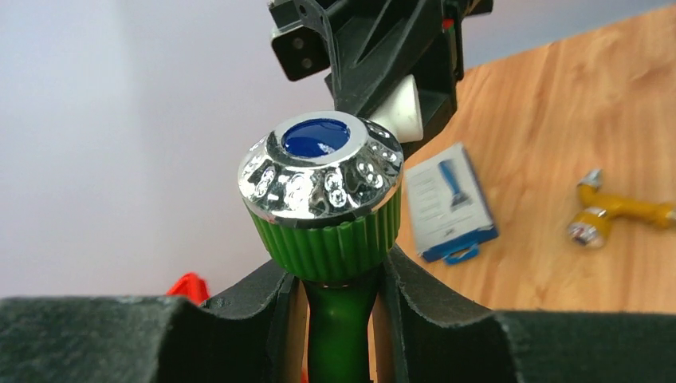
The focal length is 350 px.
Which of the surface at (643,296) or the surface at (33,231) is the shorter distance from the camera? surface at (643,296)
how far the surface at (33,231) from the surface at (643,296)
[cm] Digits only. 76.5
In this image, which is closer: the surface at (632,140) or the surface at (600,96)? surface at (632,140)
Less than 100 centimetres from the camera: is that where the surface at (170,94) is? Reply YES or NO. YES
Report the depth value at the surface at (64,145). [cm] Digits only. 51.9
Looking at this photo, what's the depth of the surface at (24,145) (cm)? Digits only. 48.8
